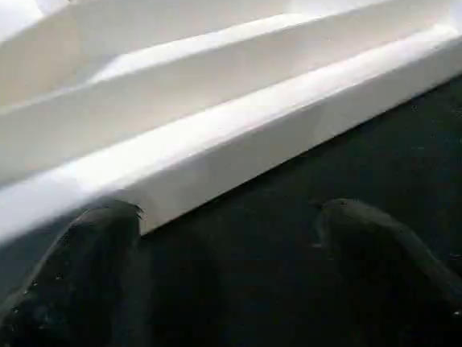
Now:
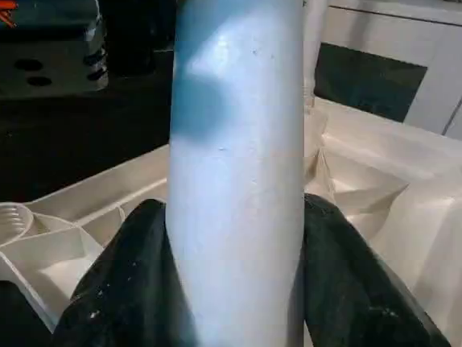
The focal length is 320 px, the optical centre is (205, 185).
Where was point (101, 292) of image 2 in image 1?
on the gripper
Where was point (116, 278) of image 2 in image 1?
on the gripper
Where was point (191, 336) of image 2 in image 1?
out of view
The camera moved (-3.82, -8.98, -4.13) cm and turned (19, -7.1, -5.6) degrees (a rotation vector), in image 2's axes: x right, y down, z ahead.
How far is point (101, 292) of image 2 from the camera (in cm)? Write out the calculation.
In image 1: it moves with the camera, so can't triangulate
Estimated depth ≈ 6.2 cm
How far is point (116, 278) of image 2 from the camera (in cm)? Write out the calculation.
In image 1: it moves with the camera, so can't triangulate
Estimated depth ≈ 6.6 cm
